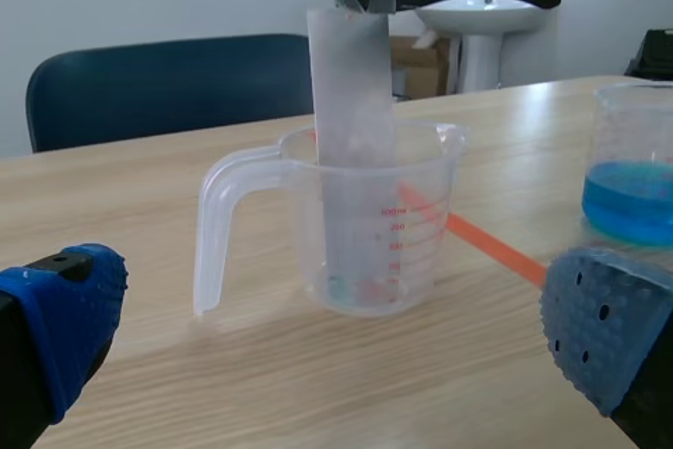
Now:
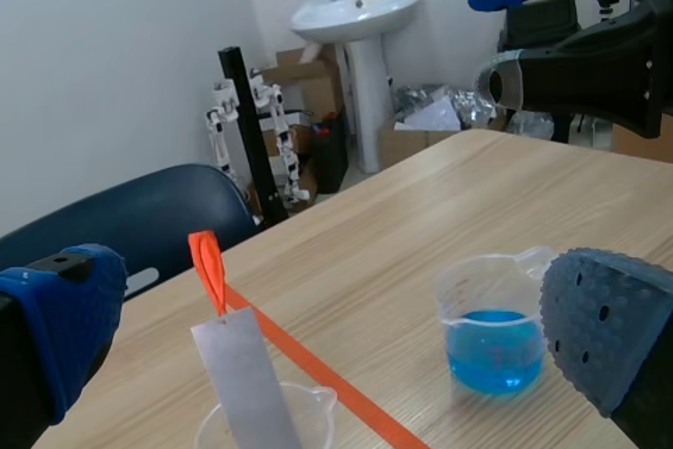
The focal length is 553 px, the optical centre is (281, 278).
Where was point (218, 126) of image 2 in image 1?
hidden
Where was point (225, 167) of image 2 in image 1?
hidden
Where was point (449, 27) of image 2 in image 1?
[578, 43]
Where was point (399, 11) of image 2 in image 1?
[530, 10]
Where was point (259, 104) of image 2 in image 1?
hidden
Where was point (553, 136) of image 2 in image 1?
hidden
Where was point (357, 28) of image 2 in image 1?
[481, 20]
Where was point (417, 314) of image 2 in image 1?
[540, 178]
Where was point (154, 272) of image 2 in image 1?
hidden
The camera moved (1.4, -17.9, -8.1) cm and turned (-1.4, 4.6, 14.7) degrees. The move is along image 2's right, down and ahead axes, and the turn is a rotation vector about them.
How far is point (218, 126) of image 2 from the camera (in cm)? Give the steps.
In image 1: hidden, so can't triangulate
Depth ≈ 189.9 cm
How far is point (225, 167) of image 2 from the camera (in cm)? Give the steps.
In image 1: hidden, so can't triangulate
Depth ≈ 198.1 cm
